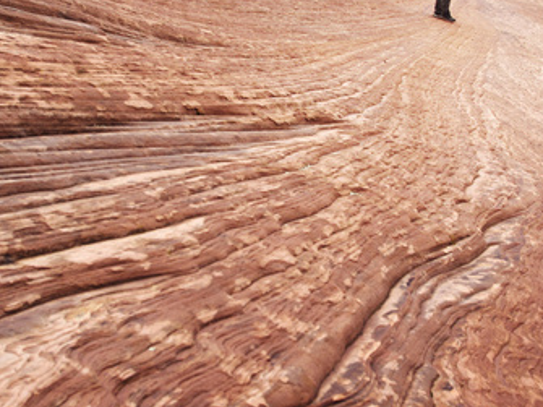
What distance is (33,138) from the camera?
2737mm

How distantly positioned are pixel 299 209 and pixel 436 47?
586 cm

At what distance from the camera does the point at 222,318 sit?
2.20 meters

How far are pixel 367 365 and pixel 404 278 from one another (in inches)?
28.1

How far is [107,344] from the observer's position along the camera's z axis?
6.28 feet

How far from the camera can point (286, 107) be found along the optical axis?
414 centimetres

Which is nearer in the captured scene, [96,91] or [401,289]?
[401,289]

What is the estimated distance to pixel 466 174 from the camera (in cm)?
399

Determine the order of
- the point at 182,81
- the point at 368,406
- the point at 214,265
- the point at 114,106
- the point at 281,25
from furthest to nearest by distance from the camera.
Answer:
the point at 281,25
the point at 182,81
the point at 114,106
the point at 214,265
the point at 368,406

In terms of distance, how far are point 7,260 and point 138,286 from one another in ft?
1.63

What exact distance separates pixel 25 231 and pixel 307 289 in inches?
49.5

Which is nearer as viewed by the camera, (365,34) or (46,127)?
(46,127)

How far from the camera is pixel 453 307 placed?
264cm

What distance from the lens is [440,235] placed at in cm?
315

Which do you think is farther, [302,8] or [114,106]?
[302,8]

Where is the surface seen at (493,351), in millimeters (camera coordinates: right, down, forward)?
(1084, 710, 2396)

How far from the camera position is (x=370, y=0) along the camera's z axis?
10.2 meters

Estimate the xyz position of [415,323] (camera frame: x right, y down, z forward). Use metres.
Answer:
(0.73, 0.59, 2.48)

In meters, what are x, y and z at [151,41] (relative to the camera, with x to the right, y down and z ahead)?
(-1.04, -1.44, 4.41)

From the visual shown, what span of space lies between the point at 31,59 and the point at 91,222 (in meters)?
1.46

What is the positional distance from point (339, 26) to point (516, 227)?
200 inches

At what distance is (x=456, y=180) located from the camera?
152 inches

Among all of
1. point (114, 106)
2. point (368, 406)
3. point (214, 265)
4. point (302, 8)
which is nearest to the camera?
point (368, 406)
